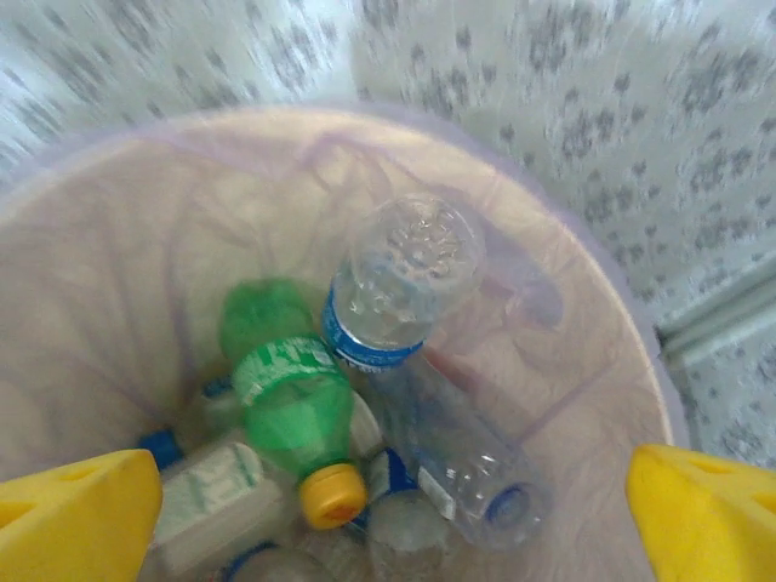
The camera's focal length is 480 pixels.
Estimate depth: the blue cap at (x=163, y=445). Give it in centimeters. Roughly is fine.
31 cm
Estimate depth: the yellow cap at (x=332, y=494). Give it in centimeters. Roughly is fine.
22 cm
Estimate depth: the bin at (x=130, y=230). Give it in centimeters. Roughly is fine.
22 cm
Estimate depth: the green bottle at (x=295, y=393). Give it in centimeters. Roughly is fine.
25 cm
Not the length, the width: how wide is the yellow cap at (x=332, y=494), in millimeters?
30 mm
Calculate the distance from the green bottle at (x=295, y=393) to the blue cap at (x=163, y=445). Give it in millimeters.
122 mm
